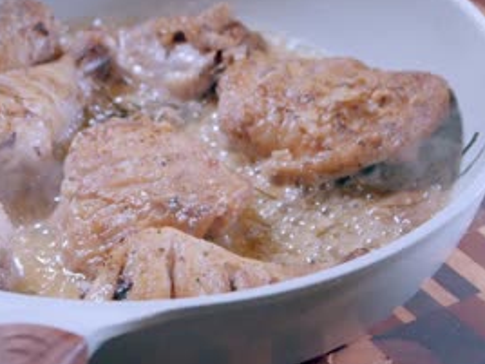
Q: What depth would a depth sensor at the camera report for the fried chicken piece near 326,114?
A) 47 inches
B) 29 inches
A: B
